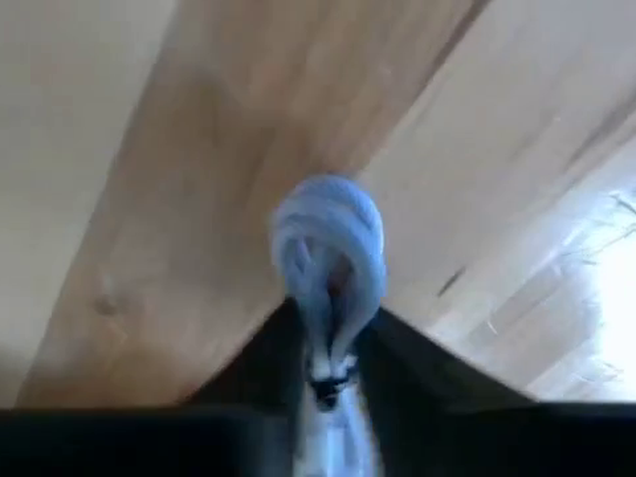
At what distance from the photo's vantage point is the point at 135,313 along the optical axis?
93mm

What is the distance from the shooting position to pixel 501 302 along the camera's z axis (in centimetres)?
10.6

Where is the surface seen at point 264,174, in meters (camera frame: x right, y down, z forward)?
(-0.010, -0.011, 0.077)

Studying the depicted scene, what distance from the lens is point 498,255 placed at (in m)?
0.10

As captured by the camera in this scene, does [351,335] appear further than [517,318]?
No

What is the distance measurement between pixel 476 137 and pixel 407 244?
26 millimetres

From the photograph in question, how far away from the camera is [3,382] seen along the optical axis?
0.10 metres

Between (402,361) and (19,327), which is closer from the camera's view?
(402,361)

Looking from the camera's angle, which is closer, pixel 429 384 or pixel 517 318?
pixel 429 384

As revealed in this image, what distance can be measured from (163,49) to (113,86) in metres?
0.01

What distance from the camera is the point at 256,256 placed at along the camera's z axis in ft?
0.29

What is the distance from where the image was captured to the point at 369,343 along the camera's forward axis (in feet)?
0.28

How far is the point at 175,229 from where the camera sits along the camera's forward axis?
0.266 feet

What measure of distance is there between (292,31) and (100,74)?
0.099 ft

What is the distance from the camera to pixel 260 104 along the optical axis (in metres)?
0.07

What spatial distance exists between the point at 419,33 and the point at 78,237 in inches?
2.78

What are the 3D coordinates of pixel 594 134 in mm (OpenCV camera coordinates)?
(51, -19, 83)

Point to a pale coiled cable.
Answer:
[323,239]
